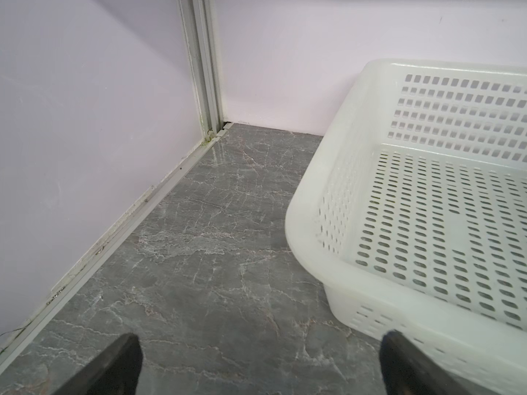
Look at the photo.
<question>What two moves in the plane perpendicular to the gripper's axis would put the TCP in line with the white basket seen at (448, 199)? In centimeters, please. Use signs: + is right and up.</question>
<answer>22.2, -3.1</answer>
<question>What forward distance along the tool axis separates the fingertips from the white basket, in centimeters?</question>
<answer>19.3</answer>
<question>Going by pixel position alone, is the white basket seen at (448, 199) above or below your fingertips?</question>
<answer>above</answer>
